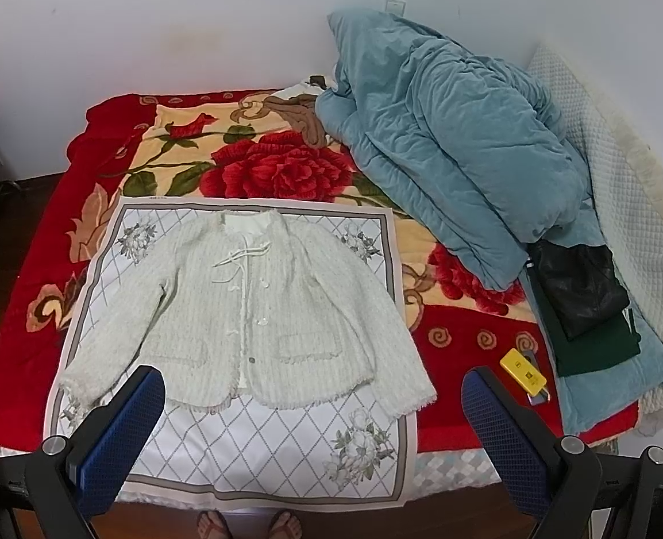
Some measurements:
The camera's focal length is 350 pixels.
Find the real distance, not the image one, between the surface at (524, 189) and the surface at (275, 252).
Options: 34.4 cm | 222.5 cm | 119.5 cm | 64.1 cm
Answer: 64.1 cm
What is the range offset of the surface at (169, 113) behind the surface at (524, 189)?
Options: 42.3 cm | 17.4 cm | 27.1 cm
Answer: 42.3 cm
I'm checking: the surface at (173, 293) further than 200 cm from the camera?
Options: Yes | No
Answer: No
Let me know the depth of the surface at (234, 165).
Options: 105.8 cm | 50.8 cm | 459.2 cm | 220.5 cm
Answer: 105.8 cm
